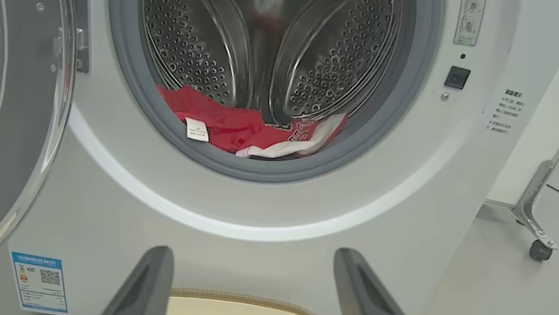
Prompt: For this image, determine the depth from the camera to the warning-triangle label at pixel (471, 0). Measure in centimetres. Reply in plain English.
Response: The distance between the lens and the warning-triangle label at pixel (471, 0) is 38.1 centimetres.

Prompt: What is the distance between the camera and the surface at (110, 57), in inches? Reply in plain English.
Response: The distance from the camera to the surface at (110, 57) is 14.8 inches.

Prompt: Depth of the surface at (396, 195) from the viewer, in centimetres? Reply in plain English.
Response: The distance between the lens and the surface at (396, 195) is 44.4 centimetres.

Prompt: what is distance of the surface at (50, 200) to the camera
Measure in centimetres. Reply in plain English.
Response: The z-distance from the camera to the surface at (50, 200) is 41.9 centimetres.

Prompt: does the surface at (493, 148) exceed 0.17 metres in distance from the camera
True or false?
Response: true

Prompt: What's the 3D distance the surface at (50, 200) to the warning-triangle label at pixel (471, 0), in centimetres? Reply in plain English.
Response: The estimated distance from the warning-triangle label at pixel (471, 0) to the surface at (50, 200) is 45.7 centimetres.

